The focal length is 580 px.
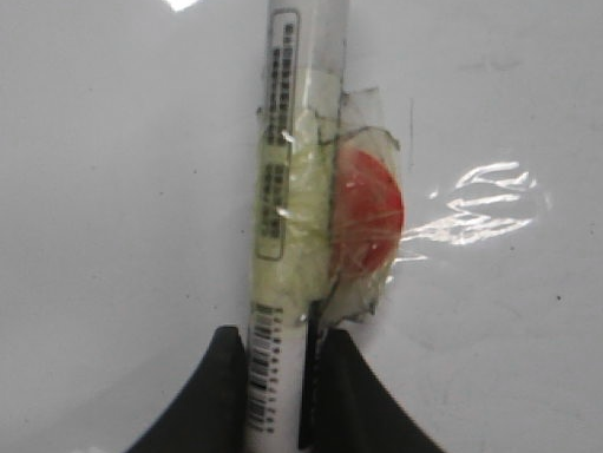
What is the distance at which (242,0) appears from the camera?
13.3 cm

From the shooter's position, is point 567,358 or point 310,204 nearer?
point 310,204

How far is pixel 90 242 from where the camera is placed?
13.0 cm

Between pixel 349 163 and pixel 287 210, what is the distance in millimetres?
19

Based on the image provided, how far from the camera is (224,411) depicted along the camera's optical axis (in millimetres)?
83

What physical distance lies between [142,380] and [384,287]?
2.27 inches

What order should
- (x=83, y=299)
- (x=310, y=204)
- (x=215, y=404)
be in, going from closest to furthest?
(x=215, y=404) < (x=310, y=204) < (x=83, y=299)

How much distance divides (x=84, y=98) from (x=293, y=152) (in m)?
0.058

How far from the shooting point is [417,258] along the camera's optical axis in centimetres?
13.2

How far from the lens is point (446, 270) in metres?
0.132

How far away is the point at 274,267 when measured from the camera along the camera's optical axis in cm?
10.6

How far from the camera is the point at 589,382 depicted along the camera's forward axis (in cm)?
13.2

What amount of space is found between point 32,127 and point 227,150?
0.147ft

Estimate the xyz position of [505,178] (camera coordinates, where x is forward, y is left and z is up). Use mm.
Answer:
(133, -46, 11)

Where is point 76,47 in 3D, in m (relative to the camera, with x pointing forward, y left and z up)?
(0.132, 0.052, 0.041)

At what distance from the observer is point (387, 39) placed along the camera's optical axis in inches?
5.26

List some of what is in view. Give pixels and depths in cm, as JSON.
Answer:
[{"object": "marker", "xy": [290, 148], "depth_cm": 10.4}]
